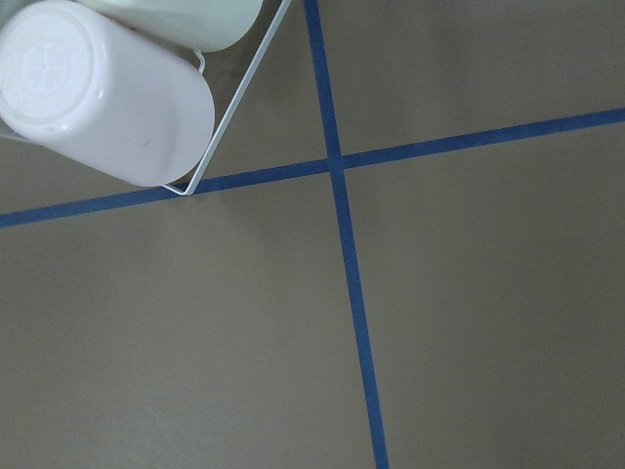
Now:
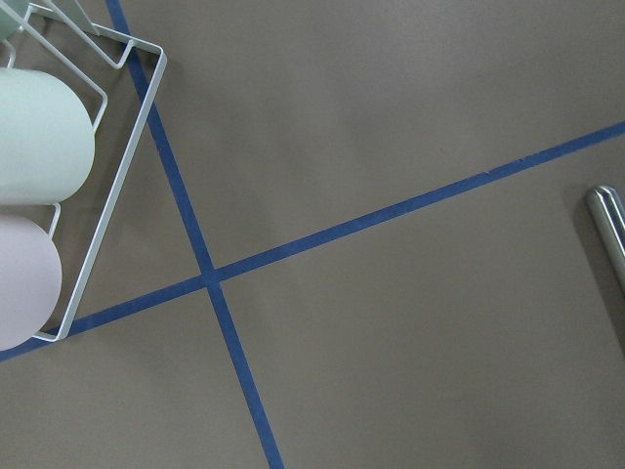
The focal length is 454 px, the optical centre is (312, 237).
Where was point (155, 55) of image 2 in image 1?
out of view
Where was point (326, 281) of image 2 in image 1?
[453, 190]
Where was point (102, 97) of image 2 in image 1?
out of view
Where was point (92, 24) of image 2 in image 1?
out of view
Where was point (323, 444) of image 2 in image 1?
[415, 347]
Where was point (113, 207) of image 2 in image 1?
[253, 73]
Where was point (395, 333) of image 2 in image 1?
[513, 257]
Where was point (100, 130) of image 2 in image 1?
out of view
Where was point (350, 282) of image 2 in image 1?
[477, 195]
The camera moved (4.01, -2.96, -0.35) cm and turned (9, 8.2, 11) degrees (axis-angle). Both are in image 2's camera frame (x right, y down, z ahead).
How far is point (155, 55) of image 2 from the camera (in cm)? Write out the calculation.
In image 1: out of view, so can't triangulate
Depth ≈ 34.6 cm
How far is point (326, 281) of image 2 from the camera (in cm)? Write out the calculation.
In image 1: (453, 190)
Lens distortion: small
Corrected for the turn = (453, 190) rotated by (-9, -8.2, -11) degrees = (380, 243)
Disparity in x = 380 − 326 = 54 px
Pixels from centre = 380 − 312 = 68 px
Depth = (focal length × move right − pixels from centre × move ahead) / disparity = (454 × 4.01 − 68 × (-0.35)) / 54 = (1820.54 − (-23.8)) / 54 = 1844.34 / 54 = 34.2 cm
